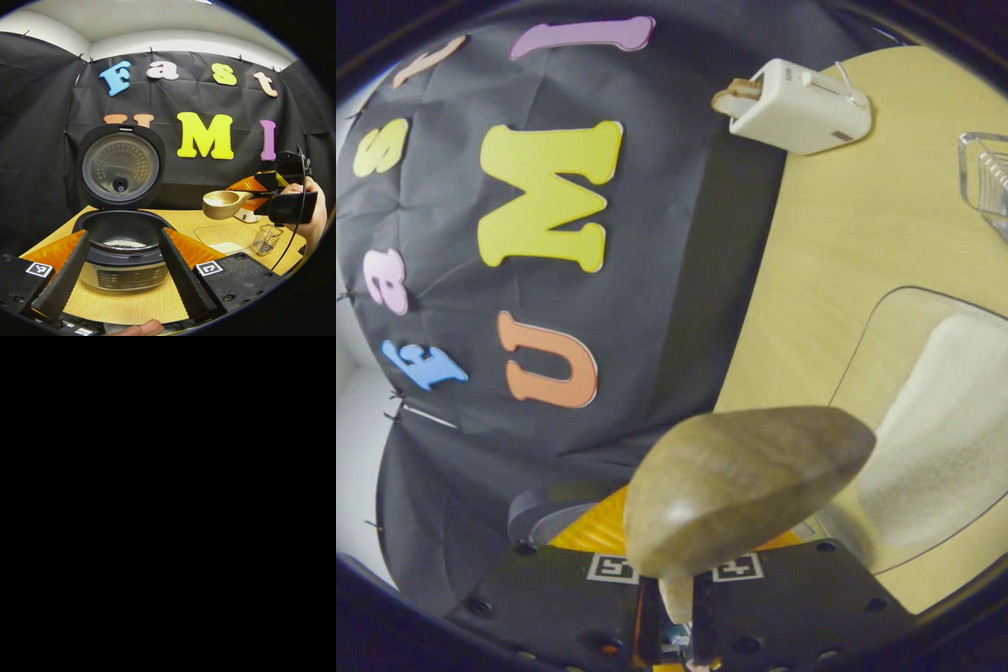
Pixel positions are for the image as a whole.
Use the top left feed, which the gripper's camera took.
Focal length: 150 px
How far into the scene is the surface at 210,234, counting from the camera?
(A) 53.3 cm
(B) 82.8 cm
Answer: A
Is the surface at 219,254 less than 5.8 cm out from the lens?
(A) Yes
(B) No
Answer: B
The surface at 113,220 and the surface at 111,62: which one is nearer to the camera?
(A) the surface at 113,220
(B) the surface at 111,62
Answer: A
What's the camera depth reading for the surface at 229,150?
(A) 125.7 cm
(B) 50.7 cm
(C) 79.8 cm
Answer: C
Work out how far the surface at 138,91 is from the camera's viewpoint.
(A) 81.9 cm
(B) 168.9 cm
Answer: A
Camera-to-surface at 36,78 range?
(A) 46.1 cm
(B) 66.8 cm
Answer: A
